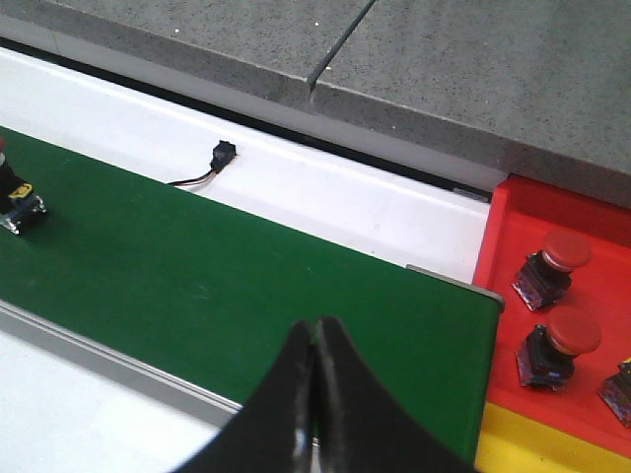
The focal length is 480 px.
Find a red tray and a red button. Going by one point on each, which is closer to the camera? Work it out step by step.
Red tray: at (526, 207), depth: about 50.8 cm
Red button: at (573, 329), depth: about 34.7 cm
Depths: 34.7 < 50.8
Closer: red button
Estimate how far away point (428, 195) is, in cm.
53.4
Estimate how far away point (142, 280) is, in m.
0.37
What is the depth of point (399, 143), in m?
0.53
